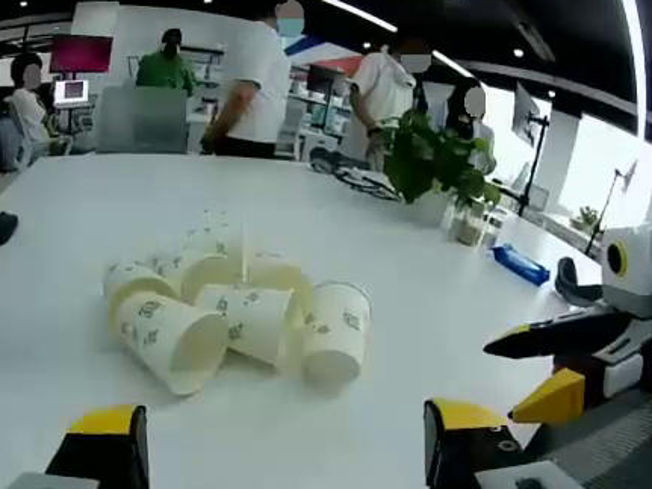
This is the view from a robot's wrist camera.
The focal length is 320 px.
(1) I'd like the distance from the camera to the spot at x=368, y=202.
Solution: 37.0 inches.
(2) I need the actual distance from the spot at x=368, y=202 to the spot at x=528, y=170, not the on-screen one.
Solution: 67.9 inches.
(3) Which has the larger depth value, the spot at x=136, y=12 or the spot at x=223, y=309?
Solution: The spot at x=136, y=12.
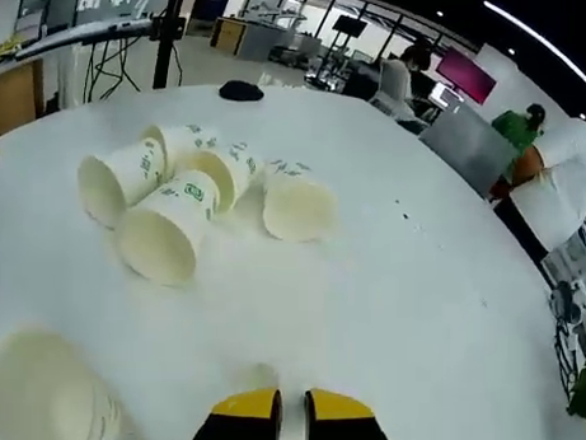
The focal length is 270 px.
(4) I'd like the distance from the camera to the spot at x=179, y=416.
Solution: 5.2 inches.
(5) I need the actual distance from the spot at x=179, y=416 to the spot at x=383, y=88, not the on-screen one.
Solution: 84.7 inches.
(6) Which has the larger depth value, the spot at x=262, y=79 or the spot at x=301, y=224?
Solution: The spot at x=262, y=79.
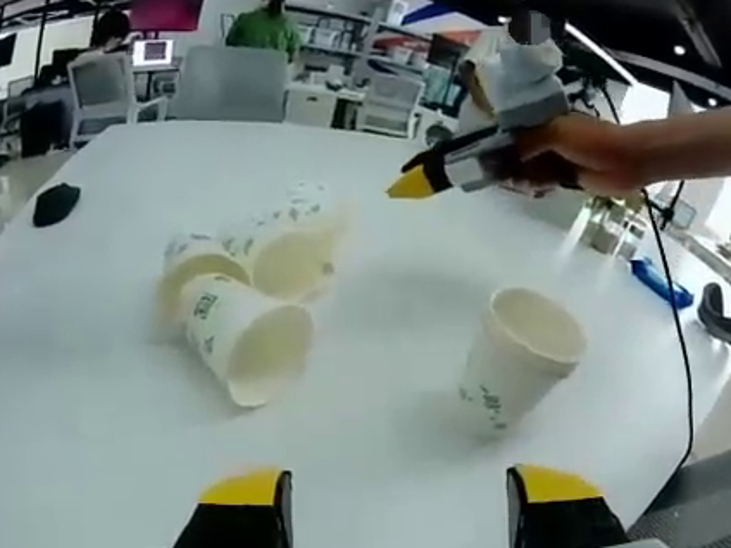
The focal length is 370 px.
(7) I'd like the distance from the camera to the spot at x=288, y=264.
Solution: 12.0 inches.
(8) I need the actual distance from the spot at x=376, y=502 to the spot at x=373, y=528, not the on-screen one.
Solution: 0.7 inches.
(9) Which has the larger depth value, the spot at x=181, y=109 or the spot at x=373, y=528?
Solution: The spot at x=181, y=109.
